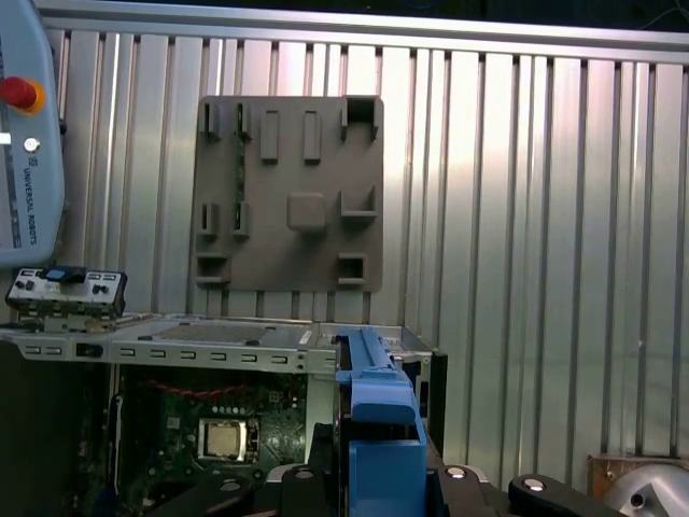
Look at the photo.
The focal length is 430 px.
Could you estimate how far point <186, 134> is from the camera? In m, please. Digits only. 0.479
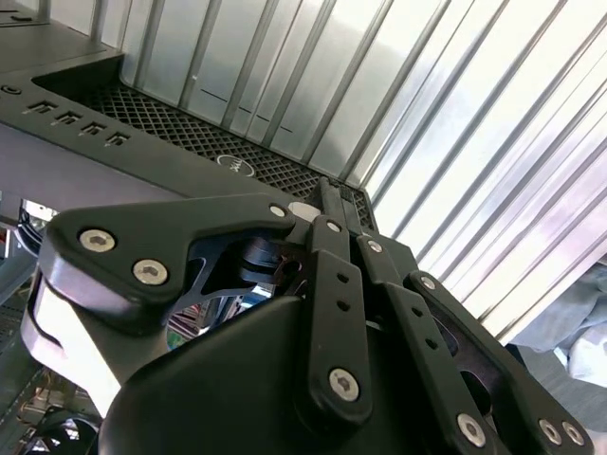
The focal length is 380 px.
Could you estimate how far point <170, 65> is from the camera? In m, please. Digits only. 0.309
